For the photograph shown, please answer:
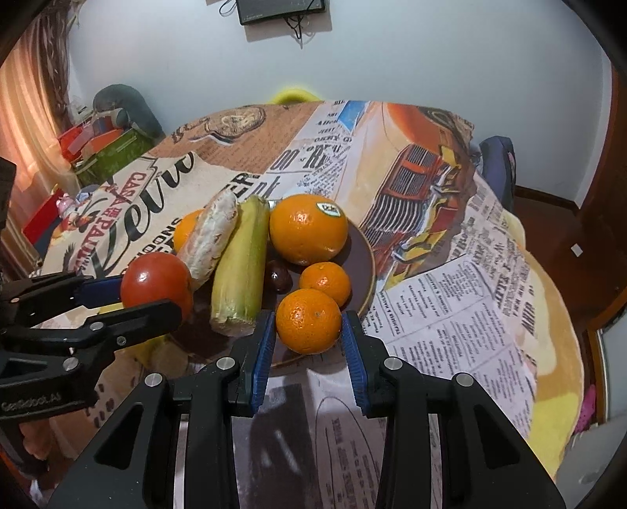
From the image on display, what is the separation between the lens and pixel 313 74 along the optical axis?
92.0 cm

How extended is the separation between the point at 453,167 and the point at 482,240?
0.473 feet

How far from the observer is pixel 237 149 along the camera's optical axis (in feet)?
1.267

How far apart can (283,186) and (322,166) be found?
0.063 metres

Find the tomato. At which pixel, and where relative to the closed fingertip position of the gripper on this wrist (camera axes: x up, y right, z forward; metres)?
(157, 280), offset (0.025, -0.083, -0.015)

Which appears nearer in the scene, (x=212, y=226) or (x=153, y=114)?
(x=212, y=226)

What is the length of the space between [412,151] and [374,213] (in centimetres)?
13.4

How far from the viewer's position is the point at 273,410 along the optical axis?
0.136m

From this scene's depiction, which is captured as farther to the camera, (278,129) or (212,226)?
(278,129)

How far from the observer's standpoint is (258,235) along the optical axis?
0.181 meters

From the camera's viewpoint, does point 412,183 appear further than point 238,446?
Yes

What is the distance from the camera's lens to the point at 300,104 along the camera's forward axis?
46.5 centimetres

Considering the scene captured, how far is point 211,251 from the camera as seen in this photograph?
162mm

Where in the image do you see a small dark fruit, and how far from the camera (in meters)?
[279,276], 0.193 meters

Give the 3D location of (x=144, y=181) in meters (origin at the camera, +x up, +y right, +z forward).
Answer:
(0.150, -0.310, 0.369)

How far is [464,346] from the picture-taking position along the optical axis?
0.464 feet

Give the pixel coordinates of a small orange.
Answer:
[308,321]

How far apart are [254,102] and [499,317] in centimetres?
134.6

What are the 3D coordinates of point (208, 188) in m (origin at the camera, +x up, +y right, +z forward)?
(0.107, -0.148, 0.334)

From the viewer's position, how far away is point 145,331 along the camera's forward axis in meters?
0.094
